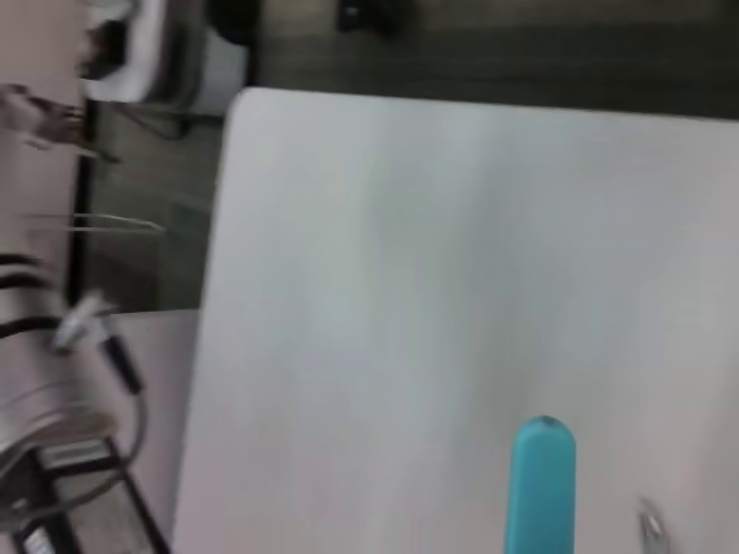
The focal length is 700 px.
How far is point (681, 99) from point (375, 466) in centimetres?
61.7

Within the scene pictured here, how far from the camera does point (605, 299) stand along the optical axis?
33.5 cm

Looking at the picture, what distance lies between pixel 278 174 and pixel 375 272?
0.451 ft

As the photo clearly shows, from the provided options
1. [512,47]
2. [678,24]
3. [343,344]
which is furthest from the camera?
[512,47]

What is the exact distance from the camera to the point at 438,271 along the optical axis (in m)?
0.415

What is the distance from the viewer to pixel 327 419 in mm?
486

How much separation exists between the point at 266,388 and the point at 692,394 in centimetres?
32.3

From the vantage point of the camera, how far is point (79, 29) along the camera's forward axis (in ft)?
6.826

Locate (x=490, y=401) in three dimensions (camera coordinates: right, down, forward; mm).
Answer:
(70, 66, 383)

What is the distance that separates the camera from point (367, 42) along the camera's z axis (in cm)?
125.7

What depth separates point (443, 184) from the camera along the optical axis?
0.415 meters

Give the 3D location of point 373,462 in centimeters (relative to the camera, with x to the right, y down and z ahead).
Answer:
(0.7, 11.7, 45.1)

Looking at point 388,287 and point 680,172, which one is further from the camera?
point 388,287

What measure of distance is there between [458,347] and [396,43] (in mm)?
909

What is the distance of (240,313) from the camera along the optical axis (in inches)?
22.62

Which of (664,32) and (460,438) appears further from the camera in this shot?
(664,32)

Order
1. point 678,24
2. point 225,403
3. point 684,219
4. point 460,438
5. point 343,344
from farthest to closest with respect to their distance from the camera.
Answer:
point 678,24 > point 225,403 > point 343,344 > point 460,438 > point 684,219

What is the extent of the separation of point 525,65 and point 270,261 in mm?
613

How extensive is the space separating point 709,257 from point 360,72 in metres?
1.039

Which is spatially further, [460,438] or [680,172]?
[460,438]

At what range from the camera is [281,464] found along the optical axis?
52.5cm

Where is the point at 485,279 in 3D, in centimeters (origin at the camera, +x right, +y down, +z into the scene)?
(6.8, 0.0, 38.9)

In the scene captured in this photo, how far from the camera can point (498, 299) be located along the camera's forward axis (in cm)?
38.1
